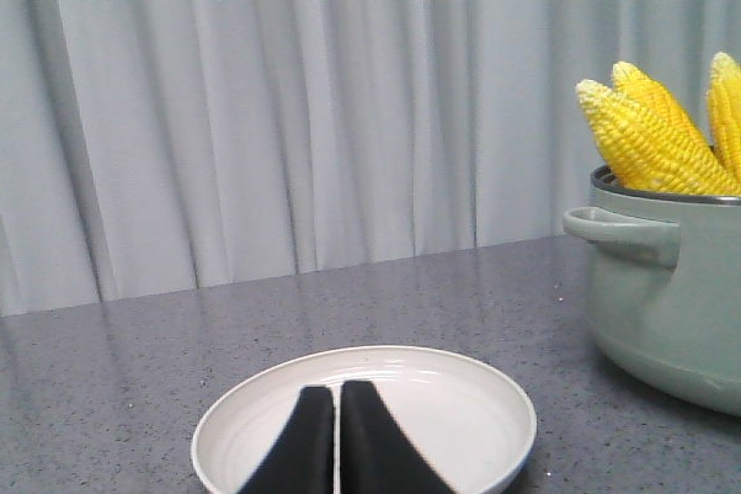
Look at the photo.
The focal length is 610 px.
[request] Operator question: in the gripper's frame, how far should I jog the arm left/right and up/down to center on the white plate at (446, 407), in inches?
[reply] right 3.0 in / down 6.2 in
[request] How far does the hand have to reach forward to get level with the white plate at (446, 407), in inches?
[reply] roughly 9.2 in
